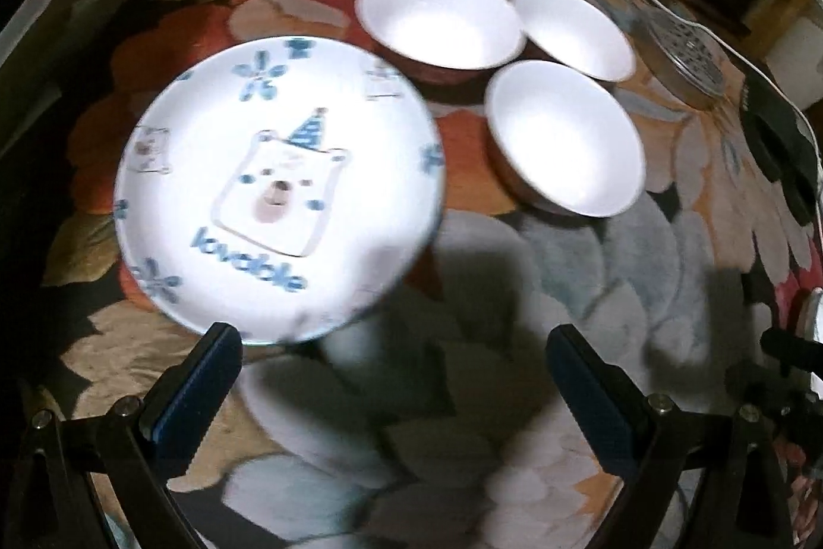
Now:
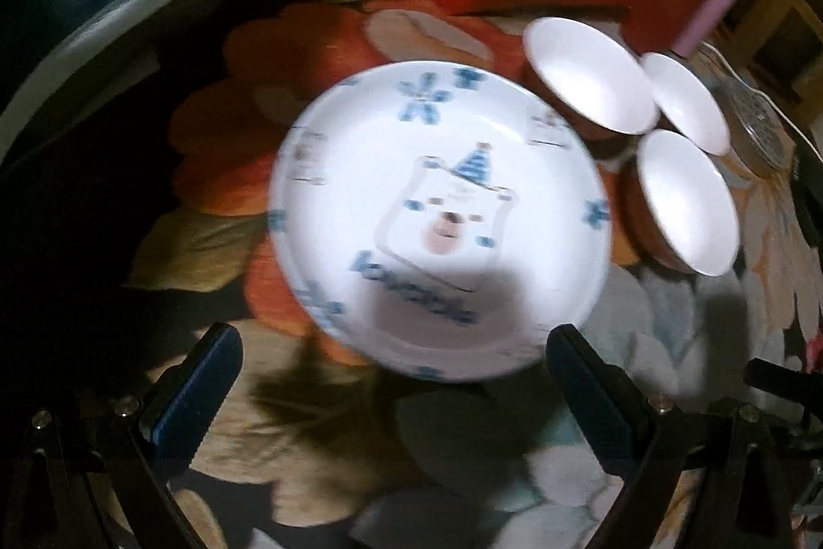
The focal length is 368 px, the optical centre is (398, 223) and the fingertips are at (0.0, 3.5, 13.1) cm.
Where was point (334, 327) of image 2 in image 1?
[167, 299]
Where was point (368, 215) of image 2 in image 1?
[205, 194]
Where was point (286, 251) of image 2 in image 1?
[124, 236]
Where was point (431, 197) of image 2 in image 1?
[262, 168]
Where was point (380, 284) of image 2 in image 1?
[214, 257]
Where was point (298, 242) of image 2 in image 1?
[140, 227]
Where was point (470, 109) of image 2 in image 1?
[306, 77]
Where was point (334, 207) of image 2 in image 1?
[175, 192]
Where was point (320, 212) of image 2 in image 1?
[163, 198]
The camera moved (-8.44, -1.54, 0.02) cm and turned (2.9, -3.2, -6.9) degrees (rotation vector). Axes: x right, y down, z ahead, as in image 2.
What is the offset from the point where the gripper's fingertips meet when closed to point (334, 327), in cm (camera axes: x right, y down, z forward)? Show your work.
Match in image 1: (167, 299)
Lens distortion: too large to triangulate
Depth ≈ 15.2 cm
Right of the camera ≈ -2.8 cm
Down from the camera ≈ 4.5 cm
Offset = (right, down, depth) − fingertips = (-2.8, 4.5, 15.2) − (0.0, 3.5, 13.1) = (-2.8, 1.0, 2.1) cm
Between the fingers? no
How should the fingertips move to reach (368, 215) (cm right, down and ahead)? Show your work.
Match in image 1: (205, 194)
Lens distortion: too large to triangulate
Depth ≈ 20.4 cm
Right of the camera = (x − centre x) × depth ÷ focal length = (368 − 398) × 20.4 ÷ 368 = -1.7 cm
Down from the camera = (y − centre y) × depth ÷ focal length = (215 − 223) × 20.4 ÷ 368 = -0.4 cm
Offset = (right, down, depth) − fingertips = (-1.7, -0.4, 20.4) − (0.0, 3.5, 13.1) = (-1.7, -3.9, 7.3) cm
Between the fingers? no
